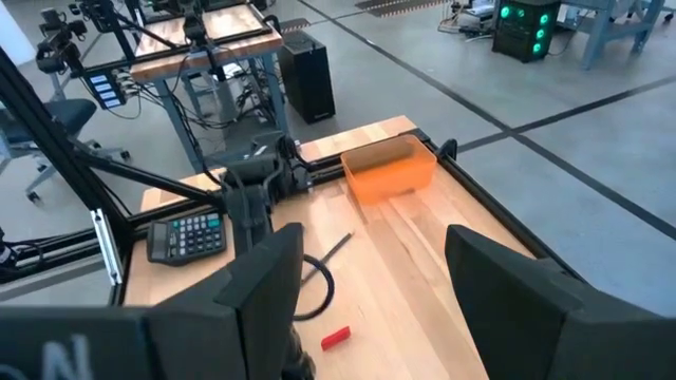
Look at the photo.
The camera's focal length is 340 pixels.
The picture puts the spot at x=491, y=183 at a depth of 200.5 centimetres.
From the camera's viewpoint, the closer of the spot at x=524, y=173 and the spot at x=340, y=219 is the spot at x=340, y=219.
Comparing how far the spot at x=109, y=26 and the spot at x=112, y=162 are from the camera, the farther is the spot at x=109, y=26.
